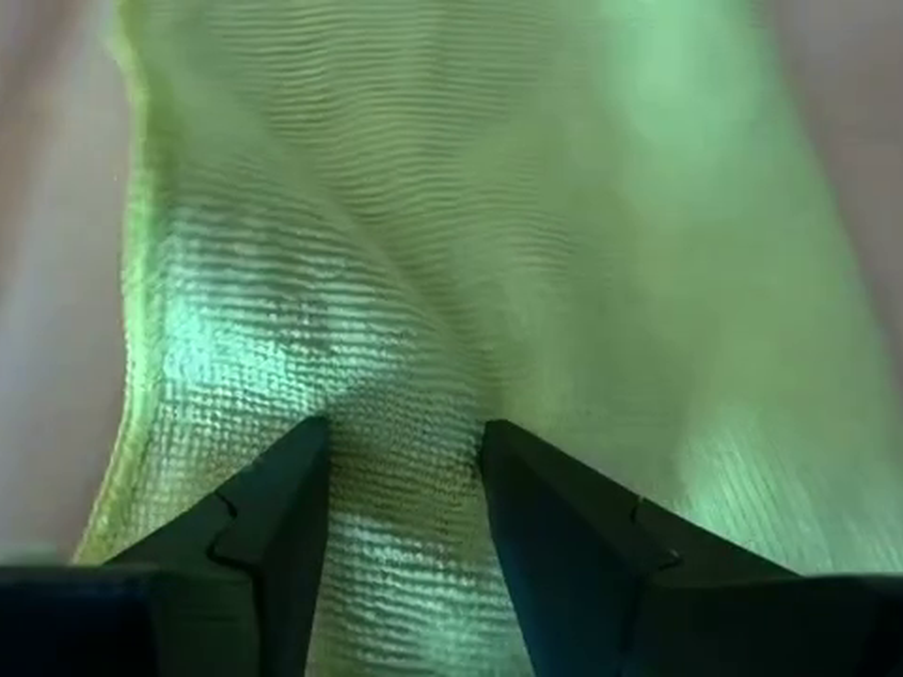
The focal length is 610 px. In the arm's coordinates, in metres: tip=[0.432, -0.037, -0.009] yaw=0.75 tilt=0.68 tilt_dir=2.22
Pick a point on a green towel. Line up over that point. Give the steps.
Green towel: at (484, 219)
Spot straight below the gripper: (418, 450)
Offset right in the image ≈ 0.014 m
Offset up in the image ≈ 0.046 m
Image right, in the arm's axes = (cos(yaw), sin(yaw)) = (cos(0.75), sin(0.75)) = (0.732, 0.682)
Image up, in the arm's axes = (-sin(yaw), cos(yaw)) = (-0.682, 0.732)
Move = offset right * image right + offset up * image up = 0.014 * (0.732, 0.682) + 0.046 * (-0.682, 0.732) = (-0.021, 0.043) m
Goal = tip + move = (0.432, -0.037) + (-0.021, 0.043) = (0.411, 0.006) m
Distance to move = sqrt((-0.021)^2 + 0.043^2) = 0.048 m
Lined up already (within 0.02 m)? 0.048 >= 0.02, so no
